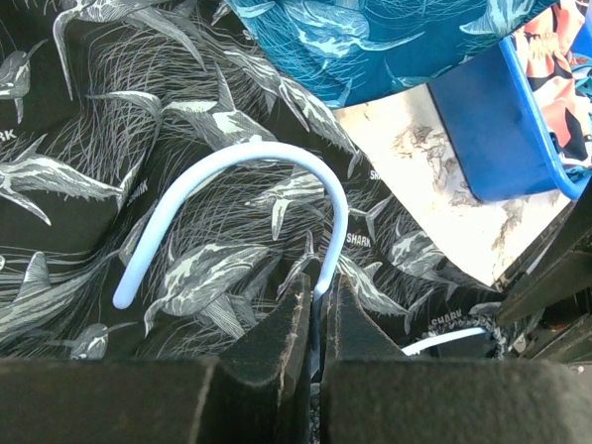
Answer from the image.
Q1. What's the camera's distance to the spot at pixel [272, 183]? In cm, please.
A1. About 32.2 centimetres from the camera.

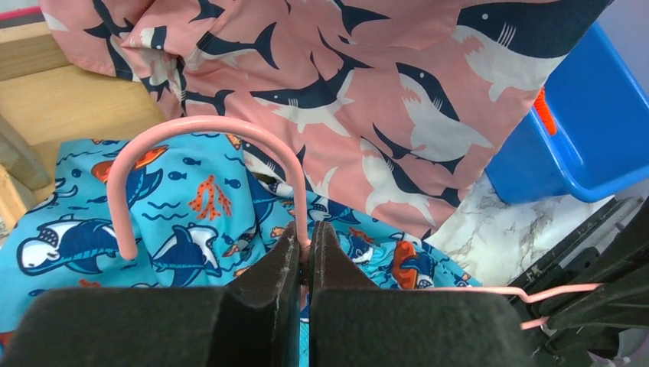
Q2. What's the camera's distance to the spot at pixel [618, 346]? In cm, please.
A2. About 49.5 centimetres from the camera.

